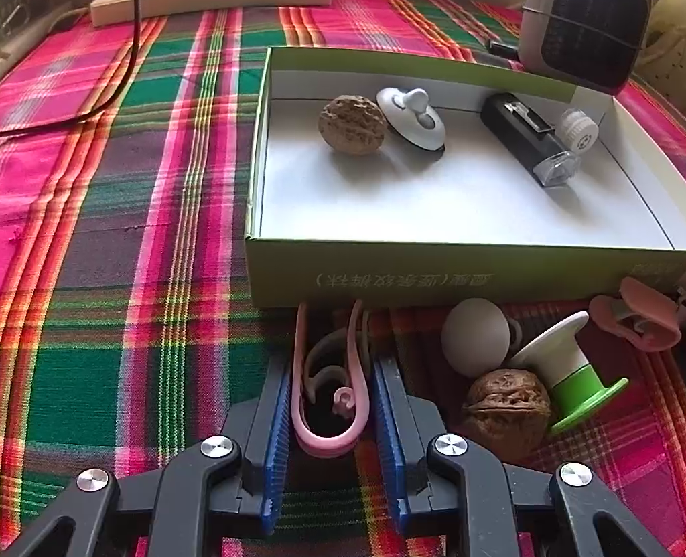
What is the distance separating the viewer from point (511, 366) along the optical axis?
0.397ft

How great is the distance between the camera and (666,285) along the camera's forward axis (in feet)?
0.531

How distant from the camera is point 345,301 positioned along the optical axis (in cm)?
14.1

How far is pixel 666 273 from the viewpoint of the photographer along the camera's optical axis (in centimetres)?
15.2

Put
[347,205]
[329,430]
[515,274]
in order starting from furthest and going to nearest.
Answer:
[347,205] > [515,274] > [329,430]

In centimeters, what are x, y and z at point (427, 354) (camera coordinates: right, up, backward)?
(3.0, -2.7, -14.1)

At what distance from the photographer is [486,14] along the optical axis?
16.87 inches

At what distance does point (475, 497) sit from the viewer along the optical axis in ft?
0.211

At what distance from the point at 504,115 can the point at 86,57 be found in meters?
0.326

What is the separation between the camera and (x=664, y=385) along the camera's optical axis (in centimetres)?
14.0

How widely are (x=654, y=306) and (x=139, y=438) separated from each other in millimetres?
199

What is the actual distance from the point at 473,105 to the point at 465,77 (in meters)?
0.020

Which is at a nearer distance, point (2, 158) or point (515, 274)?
point (515, 274)

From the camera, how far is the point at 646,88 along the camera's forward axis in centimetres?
38.6

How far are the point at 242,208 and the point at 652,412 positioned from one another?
0.200 metres

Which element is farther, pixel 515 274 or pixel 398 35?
pixel 398 35

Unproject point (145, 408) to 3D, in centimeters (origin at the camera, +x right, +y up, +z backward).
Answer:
(-6.4, -4.3, -11.8)

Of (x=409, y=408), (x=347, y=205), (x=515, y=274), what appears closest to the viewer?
(x=409, y=408)

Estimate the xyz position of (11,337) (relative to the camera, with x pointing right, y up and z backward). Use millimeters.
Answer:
(-129, -25, -122)

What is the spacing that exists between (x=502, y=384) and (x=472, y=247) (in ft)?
0.140

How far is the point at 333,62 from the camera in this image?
0.208 metres

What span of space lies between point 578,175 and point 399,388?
19.6 cm

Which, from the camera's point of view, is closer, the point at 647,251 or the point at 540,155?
the point at 647,251
